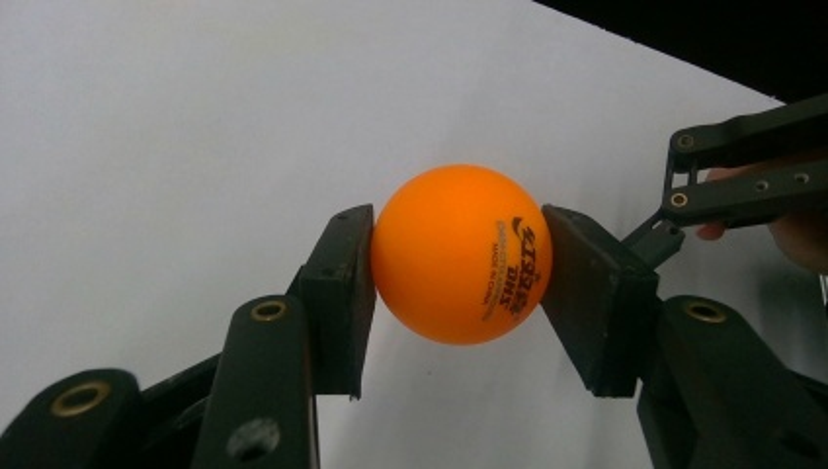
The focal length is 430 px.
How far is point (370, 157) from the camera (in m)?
0.212
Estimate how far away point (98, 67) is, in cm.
20.7
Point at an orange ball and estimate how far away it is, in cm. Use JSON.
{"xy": [461, 241], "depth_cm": 8.0}
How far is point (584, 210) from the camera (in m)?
0.221
